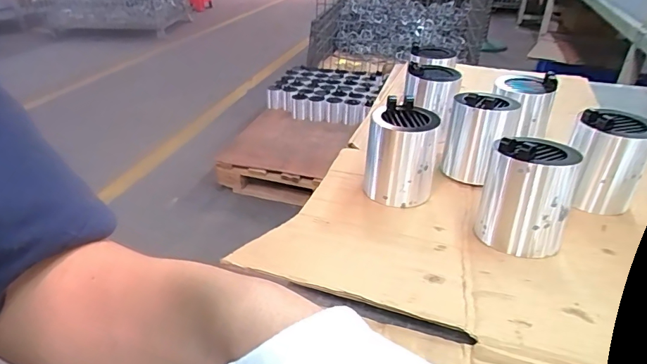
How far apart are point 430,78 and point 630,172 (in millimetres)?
313

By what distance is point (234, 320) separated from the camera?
14.1 cm

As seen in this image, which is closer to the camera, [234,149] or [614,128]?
[614,128]

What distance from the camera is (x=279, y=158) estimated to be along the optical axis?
1.940 meters

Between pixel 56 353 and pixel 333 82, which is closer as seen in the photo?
pixel 56 353

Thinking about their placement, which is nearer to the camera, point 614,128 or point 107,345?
point 107,345

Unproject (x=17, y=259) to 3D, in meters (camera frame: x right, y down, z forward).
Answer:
(-0.148, 0.037, 0.202)

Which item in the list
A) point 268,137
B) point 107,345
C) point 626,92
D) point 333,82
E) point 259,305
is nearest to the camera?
point 259,305

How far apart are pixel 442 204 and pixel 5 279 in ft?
1.651

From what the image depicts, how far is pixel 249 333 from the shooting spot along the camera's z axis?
0.448 ft

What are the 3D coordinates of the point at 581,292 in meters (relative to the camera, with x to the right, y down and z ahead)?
(0.233, 0.100, 0.407)

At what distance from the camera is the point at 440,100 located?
72.3cm

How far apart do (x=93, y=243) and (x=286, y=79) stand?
2505 millimetres

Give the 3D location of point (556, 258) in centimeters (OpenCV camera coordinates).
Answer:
(25.3, 8.2, 48.8)

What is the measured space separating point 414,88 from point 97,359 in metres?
0.638

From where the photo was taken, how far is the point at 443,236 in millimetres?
530

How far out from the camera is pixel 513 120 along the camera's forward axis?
596mm

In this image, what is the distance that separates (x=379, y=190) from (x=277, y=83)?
2188 mm

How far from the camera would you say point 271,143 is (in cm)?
213.5

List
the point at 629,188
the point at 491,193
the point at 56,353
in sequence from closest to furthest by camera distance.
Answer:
the point at 56,353
the point at 491,193
the point at 629,188

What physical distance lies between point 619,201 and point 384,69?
2326 millimetres

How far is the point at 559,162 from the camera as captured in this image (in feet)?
1.484

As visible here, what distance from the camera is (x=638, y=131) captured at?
54.3cm
